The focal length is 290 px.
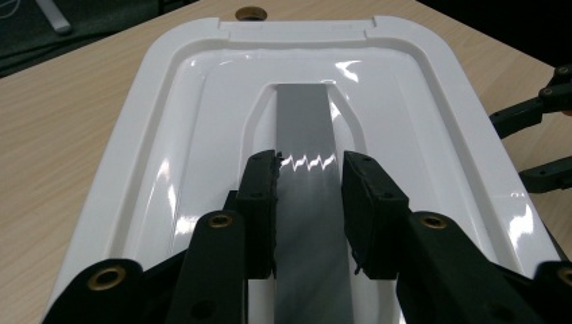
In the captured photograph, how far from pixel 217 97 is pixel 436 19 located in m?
0.438

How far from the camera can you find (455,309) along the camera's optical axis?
4.8 centimetres

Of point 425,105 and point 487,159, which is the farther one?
point 425,105

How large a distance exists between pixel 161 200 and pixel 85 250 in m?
0.049

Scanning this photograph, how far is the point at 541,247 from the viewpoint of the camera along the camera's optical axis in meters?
0.117

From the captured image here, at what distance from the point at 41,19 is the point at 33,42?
0.184 metres

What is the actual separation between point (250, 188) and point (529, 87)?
46.4 centimetres

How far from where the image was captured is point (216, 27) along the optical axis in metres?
0.221

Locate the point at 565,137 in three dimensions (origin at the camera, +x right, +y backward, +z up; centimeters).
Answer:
(32.5, -33.7, 2.9)

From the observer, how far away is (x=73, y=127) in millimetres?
317

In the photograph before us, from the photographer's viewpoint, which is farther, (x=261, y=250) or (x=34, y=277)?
(x=34, y=277)

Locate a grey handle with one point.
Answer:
[306,122]

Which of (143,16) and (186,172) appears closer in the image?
(186,172)

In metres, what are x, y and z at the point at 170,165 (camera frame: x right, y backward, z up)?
(-0.067, -0.170, -0.002)

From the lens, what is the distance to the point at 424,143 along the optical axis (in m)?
0.179

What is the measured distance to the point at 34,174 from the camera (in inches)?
11.14

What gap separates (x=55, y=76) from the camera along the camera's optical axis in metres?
0.359

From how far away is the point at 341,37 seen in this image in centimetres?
22.2

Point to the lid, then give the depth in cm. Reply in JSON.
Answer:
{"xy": [196, 101], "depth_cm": 19.5}
